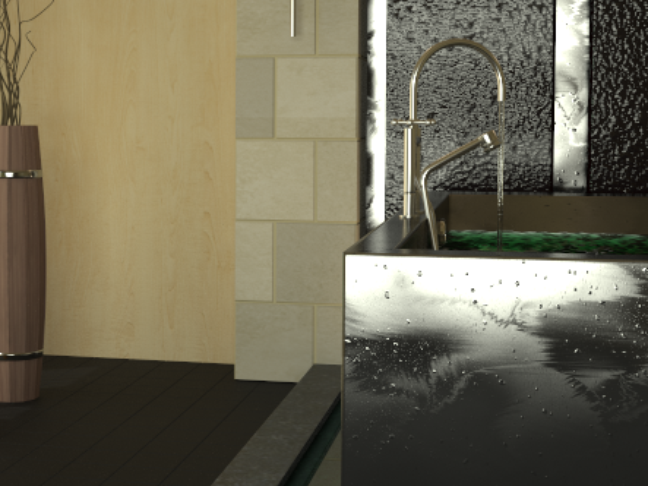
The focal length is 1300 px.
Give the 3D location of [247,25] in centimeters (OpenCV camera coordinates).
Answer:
(-29, -82, 484)

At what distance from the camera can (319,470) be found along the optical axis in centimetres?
369

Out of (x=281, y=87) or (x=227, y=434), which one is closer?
(x=227, y=434)

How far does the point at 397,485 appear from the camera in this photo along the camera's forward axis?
8.11ft

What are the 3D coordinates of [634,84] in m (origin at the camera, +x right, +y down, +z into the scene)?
(1.08, -0.56, 4.68)

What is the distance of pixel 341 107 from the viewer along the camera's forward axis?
4.82 m

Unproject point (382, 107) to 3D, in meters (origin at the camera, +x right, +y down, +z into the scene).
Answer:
(0.23, -0.53, 5.10)

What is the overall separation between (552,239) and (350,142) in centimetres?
106

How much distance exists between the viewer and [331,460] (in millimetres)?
3804

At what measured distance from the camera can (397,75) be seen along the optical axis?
4793 millimetres

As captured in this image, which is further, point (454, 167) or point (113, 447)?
point (454, 167)

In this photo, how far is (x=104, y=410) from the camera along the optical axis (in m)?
4.42

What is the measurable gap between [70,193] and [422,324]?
318 cm

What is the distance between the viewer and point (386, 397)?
8.07ft

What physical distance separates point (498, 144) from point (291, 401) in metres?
1.32

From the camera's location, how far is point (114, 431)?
4133 mm

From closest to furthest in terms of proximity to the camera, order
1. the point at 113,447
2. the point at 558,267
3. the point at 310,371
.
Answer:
the point at 558,267 < the point at 113,447 < the point at 310,371

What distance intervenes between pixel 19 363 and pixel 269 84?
1384mm

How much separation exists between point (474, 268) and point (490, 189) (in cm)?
241

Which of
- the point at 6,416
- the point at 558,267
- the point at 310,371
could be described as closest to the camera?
the point at 558,267

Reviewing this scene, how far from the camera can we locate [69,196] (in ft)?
17.5

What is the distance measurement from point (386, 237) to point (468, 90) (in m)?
2.12

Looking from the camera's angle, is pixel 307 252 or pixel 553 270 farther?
pixel 307 252
